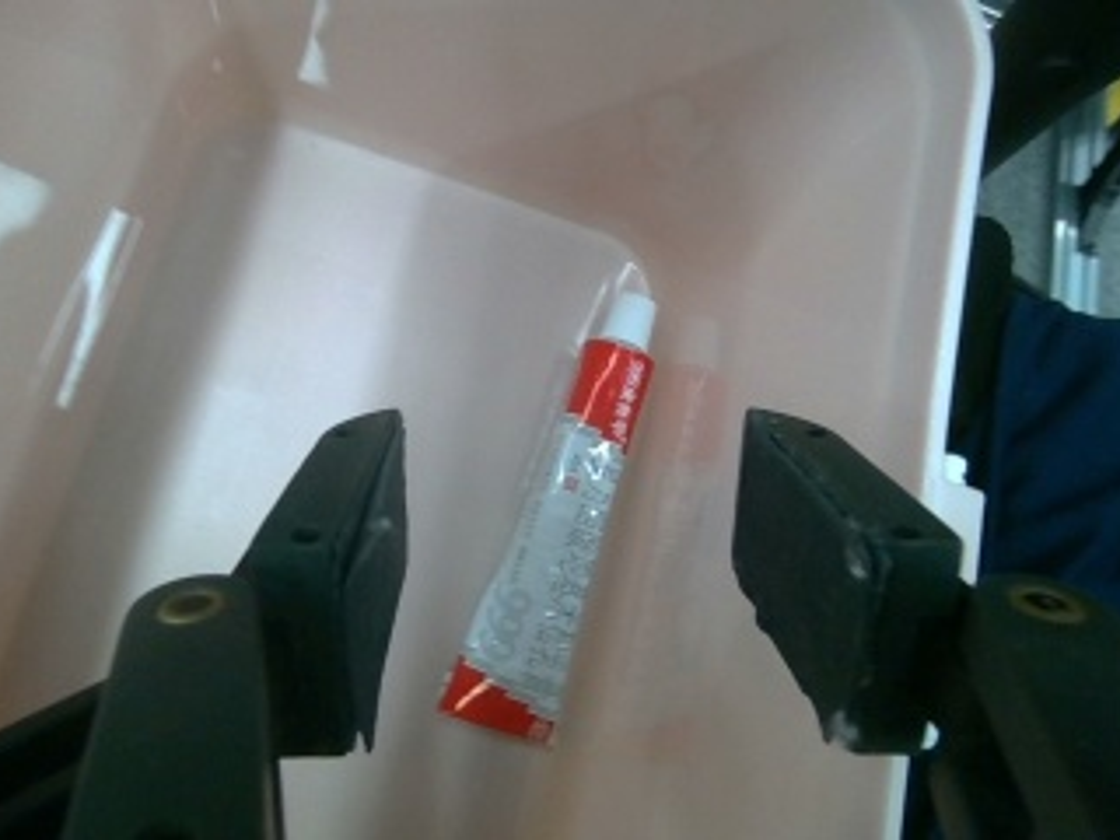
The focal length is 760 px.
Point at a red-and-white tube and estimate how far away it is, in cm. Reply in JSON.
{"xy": [561, 554], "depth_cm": 20.9}
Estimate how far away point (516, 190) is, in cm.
23.1
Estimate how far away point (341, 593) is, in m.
0.07
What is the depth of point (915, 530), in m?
0.07
